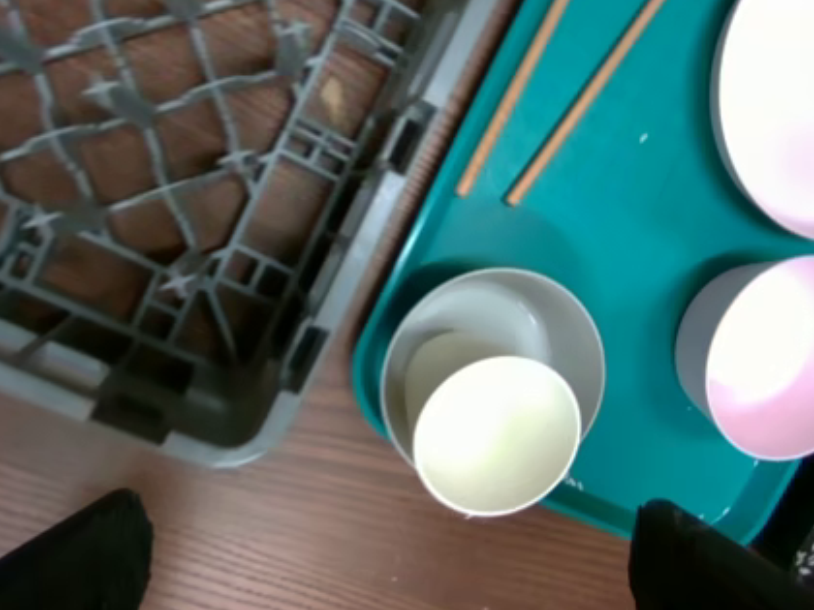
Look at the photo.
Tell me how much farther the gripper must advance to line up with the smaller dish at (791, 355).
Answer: 0.268 metres.
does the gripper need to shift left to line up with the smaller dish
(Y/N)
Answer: N.
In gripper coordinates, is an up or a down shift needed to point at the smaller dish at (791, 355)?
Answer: Down.
